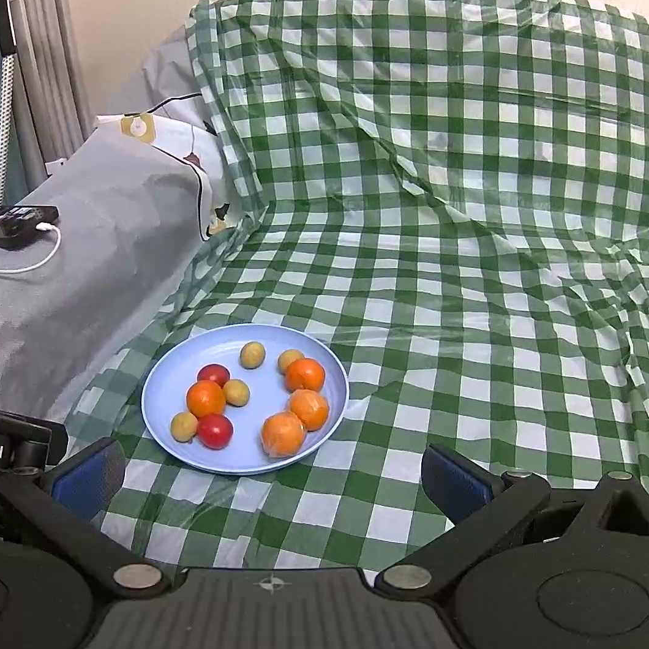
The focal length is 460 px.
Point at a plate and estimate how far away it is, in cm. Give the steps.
Location: (173, 375)
Opposite edges: (141, 399), (348, 399)
Size in pixels = 348 - 141 = 207 px
Real size ~ 19.5 cm
Depth = focal length * real size / size in pixels = 460 * 19.5 / 207 = 43.3 cm
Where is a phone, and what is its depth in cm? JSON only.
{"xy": [0, 225], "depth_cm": 43.8}
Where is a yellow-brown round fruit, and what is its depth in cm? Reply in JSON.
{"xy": [251, 355], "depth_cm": 47.8}
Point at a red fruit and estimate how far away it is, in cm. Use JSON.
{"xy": [214, 430], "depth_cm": 39.3}
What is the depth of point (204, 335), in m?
0.50
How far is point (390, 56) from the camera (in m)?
0.62
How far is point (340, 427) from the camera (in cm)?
41.3
